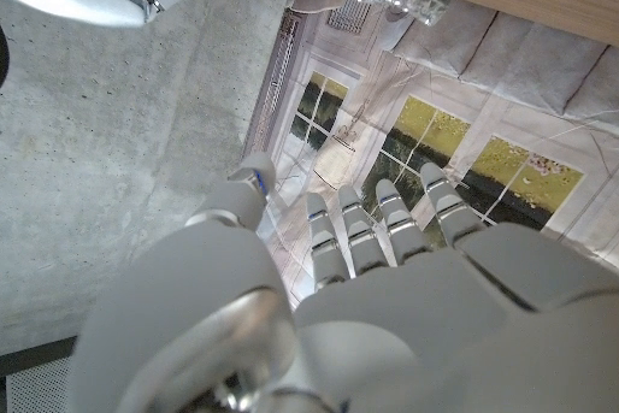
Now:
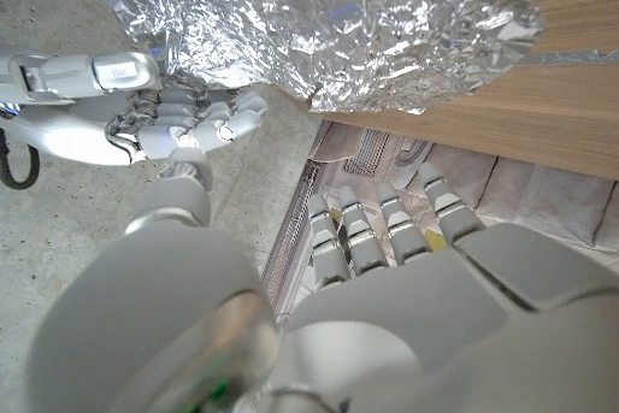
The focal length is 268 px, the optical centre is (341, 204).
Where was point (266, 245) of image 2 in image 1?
[246, 112]
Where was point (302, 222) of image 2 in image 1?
[282, 87]
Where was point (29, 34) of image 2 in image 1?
out of view
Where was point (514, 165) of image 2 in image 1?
[512, 23]
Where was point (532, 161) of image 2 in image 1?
[532, 19]
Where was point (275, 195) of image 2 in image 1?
[250, 54]
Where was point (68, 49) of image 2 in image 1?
out of view
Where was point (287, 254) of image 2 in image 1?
[267, 122]
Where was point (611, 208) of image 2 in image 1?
[591, 76]
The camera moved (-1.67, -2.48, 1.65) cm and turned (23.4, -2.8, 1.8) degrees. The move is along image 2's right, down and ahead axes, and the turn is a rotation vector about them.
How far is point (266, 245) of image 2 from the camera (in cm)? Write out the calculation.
Same point in image 1: (246, 112)
Lens distortion: small, but non-square pixels can throw off triangulation
Depth by eye ≈ 108.2 cm
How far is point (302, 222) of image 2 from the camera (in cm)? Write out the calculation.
Same point in image 1: (282, 87)
Lens distortion: small, but non-square pixels can throw off triangulation
Depth by eye ≈ 92.8 cm
